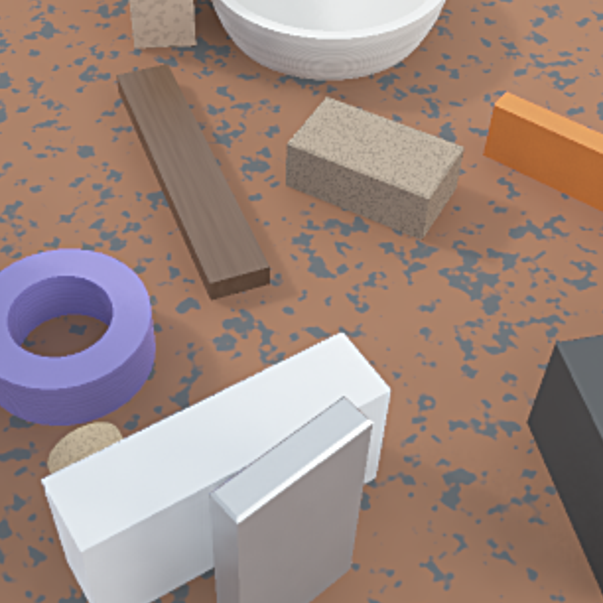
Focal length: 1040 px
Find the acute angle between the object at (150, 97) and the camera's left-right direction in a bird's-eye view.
68 deg
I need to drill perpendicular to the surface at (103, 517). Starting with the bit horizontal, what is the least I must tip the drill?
90 deg
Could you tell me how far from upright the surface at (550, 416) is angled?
0 deg
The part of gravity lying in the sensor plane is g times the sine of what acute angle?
40 deg
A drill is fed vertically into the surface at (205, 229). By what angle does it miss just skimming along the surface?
90 deg
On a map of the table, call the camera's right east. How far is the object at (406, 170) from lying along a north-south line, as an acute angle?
64 deg
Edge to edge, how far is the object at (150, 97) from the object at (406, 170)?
2 centimetres
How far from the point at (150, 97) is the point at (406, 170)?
11 centimetres
